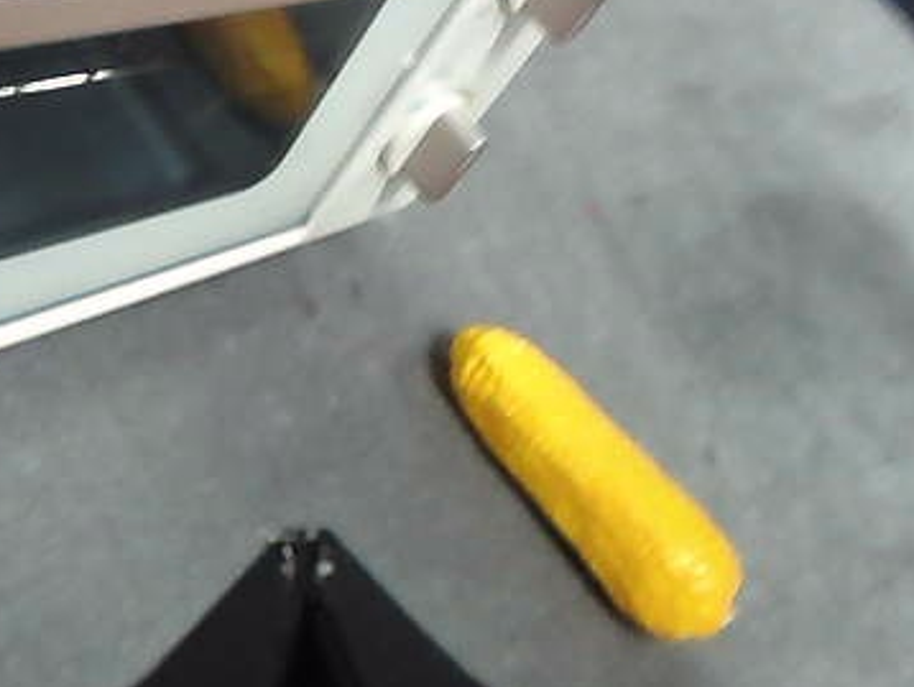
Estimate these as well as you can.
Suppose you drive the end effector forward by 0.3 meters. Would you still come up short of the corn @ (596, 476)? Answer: No
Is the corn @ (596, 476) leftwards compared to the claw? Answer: No
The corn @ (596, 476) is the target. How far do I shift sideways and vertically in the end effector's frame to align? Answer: 0.099 meters to the right and 0.115 meters down
